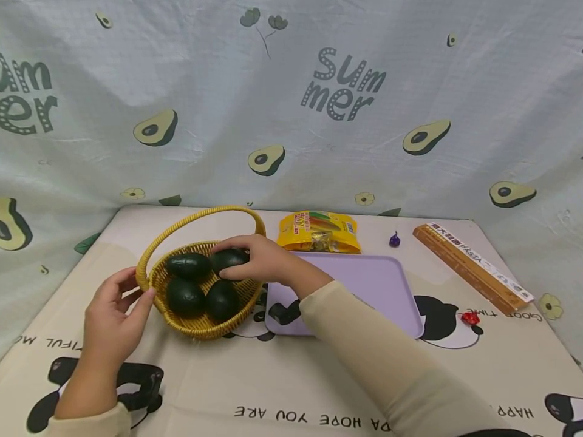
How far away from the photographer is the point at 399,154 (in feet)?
2.294

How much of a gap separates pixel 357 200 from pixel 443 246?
24.6cm

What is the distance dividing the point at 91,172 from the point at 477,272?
85.0 centimetres

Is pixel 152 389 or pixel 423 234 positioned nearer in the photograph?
pixel 152 389

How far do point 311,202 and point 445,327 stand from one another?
0.444m

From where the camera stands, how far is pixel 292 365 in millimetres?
488

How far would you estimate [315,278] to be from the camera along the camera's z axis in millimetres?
416

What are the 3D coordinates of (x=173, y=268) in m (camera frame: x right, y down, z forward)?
(-0.232, 0.110, 0.567)

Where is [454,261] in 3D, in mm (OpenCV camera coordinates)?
(374, 111, 672)

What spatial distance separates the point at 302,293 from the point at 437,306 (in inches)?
13.90

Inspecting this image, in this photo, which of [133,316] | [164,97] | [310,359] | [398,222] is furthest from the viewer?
[398,222]

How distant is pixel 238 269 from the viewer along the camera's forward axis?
0.434m

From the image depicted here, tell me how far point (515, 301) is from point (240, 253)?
1.824ft

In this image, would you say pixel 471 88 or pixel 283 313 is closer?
pixel 283 313

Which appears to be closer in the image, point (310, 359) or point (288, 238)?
point (310, 359)

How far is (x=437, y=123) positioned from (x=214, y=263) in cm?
57.2

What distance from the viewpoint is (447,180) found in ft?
2.414

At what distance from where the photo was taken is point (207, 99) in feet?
1.915

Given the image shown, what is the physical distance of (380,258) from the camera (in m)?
0.689

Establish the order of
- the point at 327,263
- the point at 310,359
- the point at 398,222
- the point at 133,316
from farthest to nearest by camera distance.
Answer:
1. the point at 398,222
2. the point at 327,263
3. the point at 310,359
4. the point at 133,316

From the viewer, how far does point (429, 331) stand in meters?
0.560

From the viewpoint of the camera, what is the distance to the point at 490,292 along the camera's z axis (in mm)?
619

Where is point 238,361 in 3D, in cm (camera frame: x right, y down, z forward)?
(-9.1, 27.0, 49.2)
